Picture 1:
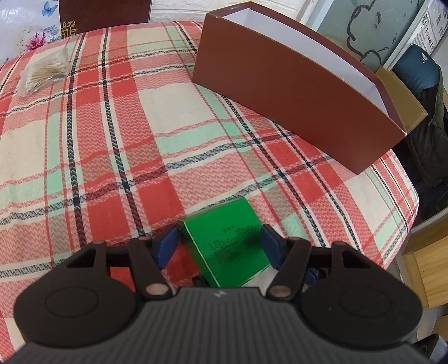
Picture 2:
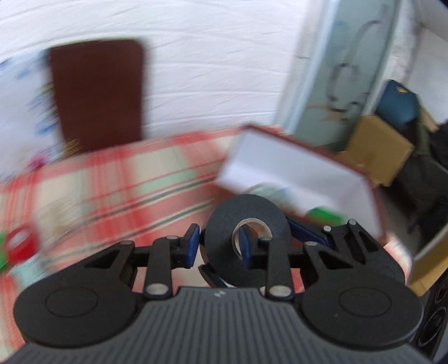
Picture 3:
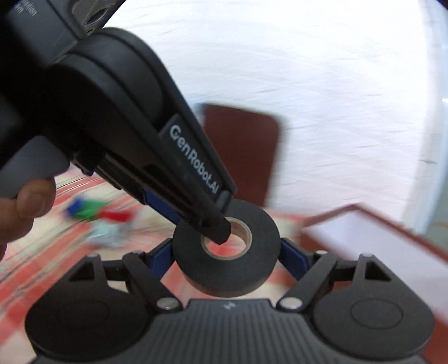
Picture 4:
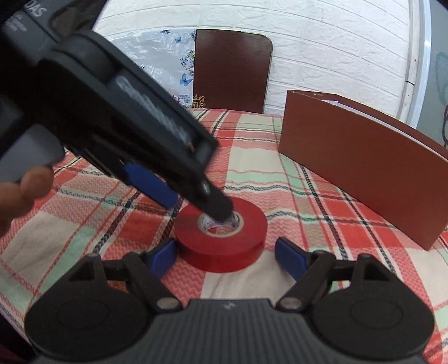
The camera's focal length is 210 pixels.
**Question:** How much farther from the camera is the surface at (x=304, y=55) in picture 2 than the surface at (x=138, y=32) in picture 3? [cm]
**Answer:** 12.7

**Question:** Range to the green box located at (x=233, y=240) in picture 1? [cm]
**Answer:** 14.7

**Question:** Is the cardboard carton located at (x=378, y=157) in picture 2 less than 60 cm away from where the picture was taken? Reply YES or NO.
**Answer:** NO

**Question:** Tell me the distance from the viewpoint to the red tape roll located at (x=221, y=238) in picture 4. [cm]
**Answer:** 12.9

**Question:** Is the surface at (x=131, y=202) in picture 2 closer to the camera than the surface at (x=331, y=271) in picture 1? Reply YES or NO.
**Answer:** NO

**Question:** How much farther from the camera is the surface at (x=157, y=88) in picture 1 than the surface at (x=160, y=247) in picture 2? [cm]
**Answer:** 15.2

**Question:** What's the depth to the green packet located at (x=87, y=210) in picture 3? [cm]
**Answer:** 32.3

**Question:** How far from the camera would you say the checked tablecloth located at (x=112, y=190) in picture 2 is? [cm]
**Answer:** 33.3

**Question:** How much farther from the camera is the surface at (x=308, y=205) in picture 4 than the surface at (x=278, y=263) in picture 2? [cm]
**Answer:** 13.9

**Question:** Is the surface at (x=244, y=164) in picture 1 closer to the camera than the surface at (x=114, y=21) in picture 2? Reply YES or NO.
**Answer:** YES

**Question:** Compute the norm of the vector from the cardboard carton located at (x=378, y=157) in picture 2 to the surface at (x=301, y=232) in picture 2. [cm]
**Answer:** 115.4

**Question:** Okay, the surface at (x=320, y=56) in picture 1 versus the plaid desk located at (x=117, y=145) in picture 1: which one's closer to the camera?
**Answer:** plaid desk located at (x=117, y=145) in picture 1

